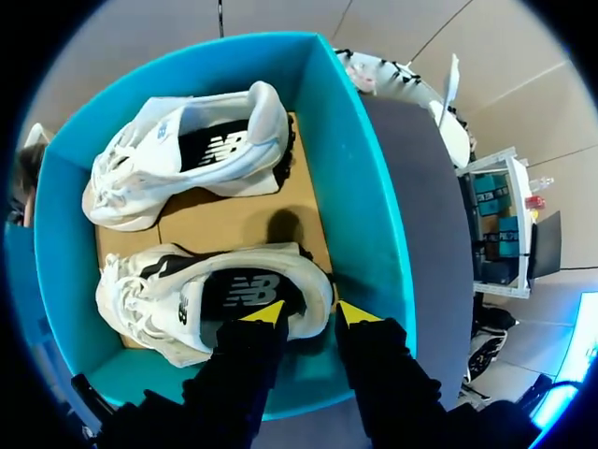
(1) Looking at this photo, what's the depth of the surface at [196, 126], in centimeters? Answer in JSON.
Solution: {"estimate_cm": 16.4}
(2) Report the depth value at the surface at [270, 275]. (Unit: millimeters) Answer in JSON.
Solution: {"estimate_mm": 179}
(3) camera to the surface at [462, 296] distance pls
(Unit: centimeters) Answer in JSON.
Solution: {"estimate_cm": 30.6}
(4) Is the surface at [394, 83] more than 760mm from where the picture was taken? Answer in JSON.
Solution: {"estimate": true}
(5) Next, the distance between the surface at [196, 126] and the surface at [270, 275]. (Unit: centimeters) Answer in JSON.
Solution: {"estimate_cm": 17.7}
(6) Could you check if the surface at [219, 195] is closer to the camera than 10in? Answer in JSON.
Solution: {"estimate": true}
